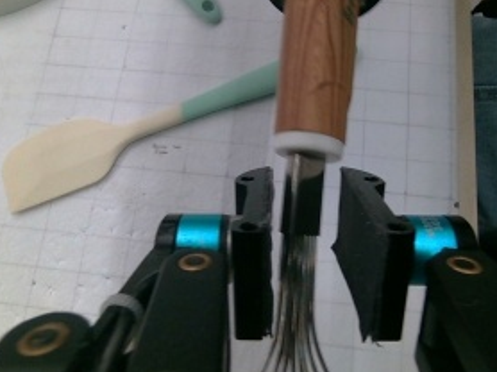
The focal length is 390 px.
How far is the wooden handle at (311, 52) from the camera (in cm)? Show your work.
True span ≈ 2.0 cm
Edges: (282, 50), (354, 55)
Span in pixels = √((354 − 282)² + (55 − 50)²) = 72 px
Depth = focal length × true span ÷ span in pixels = 390 × 2.0 ÷ 72 = 10.8 cm
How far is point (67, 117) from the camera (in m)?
0.222
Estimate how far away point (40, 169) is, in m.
0.214
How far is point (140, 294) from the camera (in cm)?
7.2
